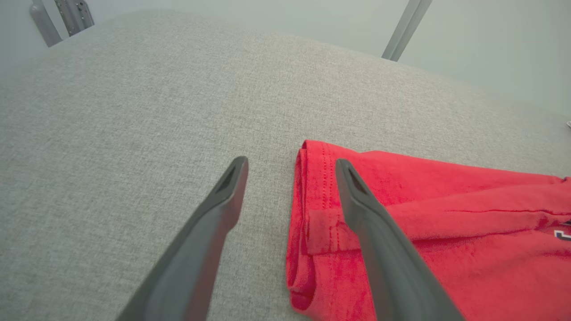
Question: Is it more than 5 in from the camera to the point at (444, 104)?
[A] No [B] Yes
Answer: B

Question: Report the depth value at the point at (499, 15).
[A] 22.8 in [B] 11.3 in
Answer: A

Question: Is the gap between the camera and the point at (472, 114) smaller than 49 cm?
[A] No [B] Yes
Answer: B

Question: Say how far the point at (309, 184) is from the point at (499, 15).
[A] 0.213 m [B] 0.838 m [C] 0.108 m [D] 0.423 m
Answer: B

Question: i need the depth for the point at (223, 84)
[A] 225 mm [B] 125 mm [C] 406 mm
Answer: A

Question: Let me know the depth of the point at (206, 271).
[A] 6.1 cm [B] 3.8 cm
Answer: A

